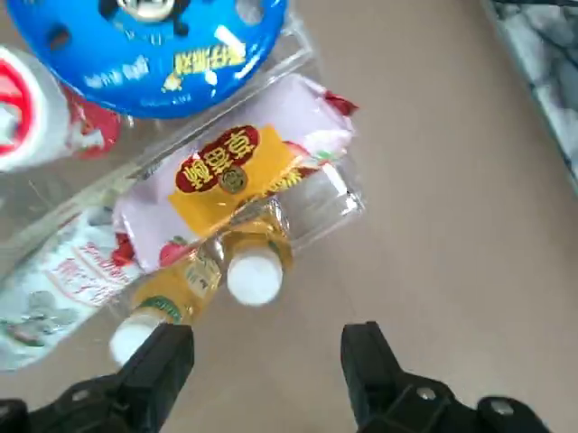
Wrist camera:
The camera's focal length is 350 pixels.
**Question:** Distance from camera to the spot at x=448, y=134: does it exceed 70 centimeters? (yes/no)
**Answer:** No

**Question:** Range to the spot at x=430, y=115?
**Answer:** 38.8 centimeters

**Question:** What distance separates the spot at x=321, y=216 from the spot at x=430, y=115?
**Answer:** 16.5 centimeters

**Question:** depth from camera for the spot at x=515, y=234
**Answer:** 42.3 centimeters

